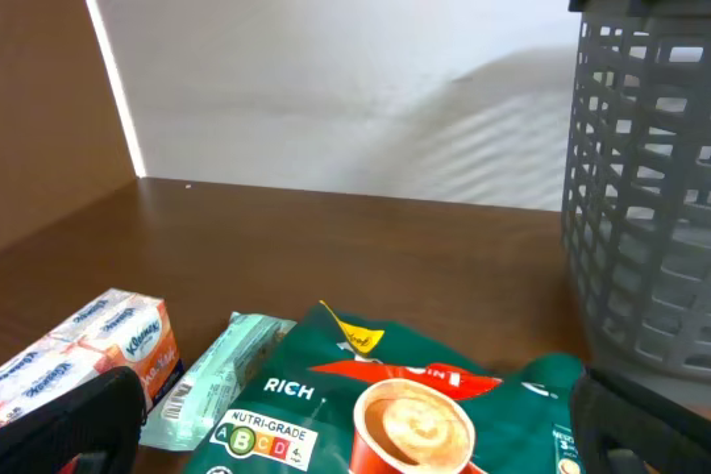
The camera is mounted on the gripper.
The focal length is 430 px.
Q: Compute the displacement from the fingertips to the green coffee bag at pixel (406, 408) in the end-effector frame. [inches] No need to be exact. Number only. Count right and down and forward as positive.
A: +1, +4, +3
